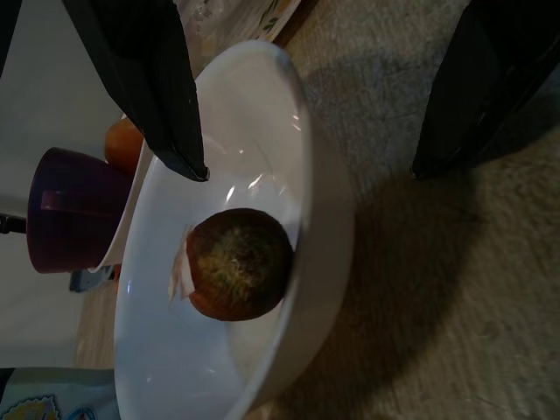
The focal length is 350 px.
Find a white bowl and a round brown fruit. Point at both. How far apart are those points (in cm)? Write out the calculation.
White bowl: pixel (206, 359), depth ≈ 16.0 cm
Round brown fruit: pixel (237, 264), depth ≈ 7.7 cm
Difference in the image plane ≈ 6.0 cm
Depth difference = 16.0 − 7.7 = 8.3 cm
Total distance = √(difference in the image plane² + depth difference²) = √(6.0² + 8.3²) = 10.2 cm
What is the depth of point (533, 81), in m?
0.066
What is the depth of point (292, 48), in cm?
20.8
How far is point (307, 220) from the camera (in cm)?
8.2
